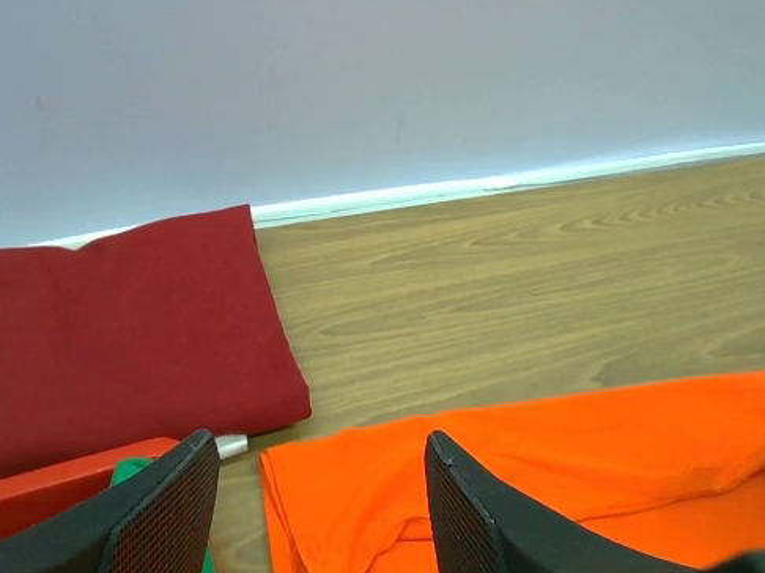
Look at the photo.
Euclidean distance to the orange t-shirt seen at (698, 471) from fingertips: 15.1 inches
